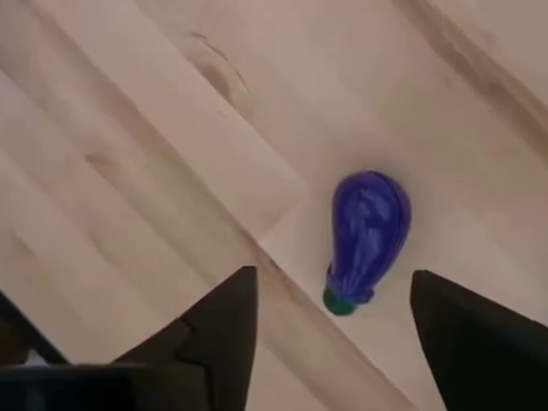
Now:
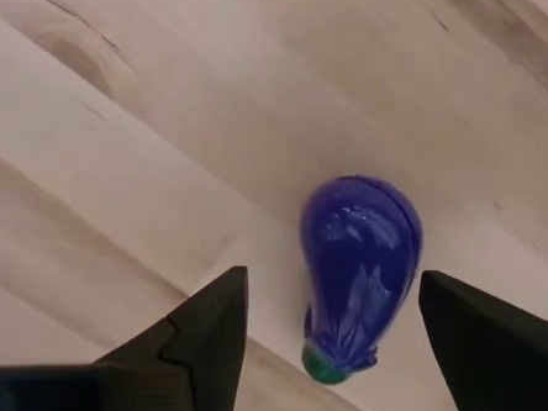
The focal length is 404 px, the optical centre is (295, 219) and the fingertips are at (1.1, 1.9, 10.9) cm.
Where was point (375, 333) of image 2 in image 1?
[370, 278]
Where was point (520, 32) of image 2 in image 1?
[497, 90]
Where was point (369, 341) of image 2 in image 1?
[366, 282]
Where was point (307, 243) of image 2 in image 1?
[335, 215]
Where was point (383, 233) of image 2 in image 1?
[383, 215]
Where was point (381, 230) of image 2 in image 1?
[383, 212]
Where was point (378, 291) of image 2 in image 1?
[371, 252]
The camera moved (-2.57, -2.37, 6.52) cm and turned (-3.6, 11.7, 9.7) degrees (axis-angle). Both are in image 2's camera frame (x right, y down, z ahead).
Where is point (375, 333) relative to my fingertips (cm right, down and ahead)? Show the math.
In image 1: (370, 278)
Lens distortion: small
Corrected for the turn = (370, 278) rotated by (3.6, -11.7, -9.7) degrees = (293, 245)
Parallax in y = 245 - 333 = -88 px
Pixels from centre = 245 - 219 = 26 px
Depth = (focal length × move down - pixels from centre × move ahead) / parallax = (404 × (-2.37) - 26 × 6.52) / (-88) = (-957.48 - 169.52) / (-88) = -1127 / (-88) = 12.8 cm
Right of the camera = (x - centre x) × depth / focal length = (375 - 295) × 12.8 / 404 = 2.5 cm
Down from the camera = (y - centre y) × depth / focal length = (333 - 219) × 12.8 / 404 = 3.6 cm
Offset = (right, down, depth) - fingertips = (2.5, 3.6, 12.8) - (1.1, 1.9, 10.9) = (1.4, 1.7, 1.9) cm
Would closing now pinch that exact spot? no
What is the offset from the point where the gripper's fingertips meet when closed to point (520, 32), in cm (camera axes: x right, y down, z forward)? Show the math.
In image 1: (497, 90)
Lens distortion: small
Corrected for the turn = (497, 90) rotated by (3.6, -11.7, -9.7) degrees = (381, 48)
Parallax in x = 381 - 520 = -139 px
Pixels from centre = 381 - 295 = 86 px
Depth = (focal length × move right - pixels from centre × move ahead) / parallax = (404 × (-2.57) - 86 × 6.52) / (-139) = (-1038.28 - 560.72) / (-139) = -1599 / (-139) = 11.5 cm
Right of the camera = (x - centre x) × depth / focal length = (520 - 295) × 11.5 / 404 = 6.4 cm
Down from the camera = (y - centre y) × depth / focal length = (32 - 219) × 11.5 / 404 = -5.3 cm
Offset = (right, down, depth) - fingertips = (6.4, -5.3, 11.5) - (1.1, 1.9, 10.9) = (5.3, -7.2, 0.6) cm
Would closing now pinch that exact spot? no
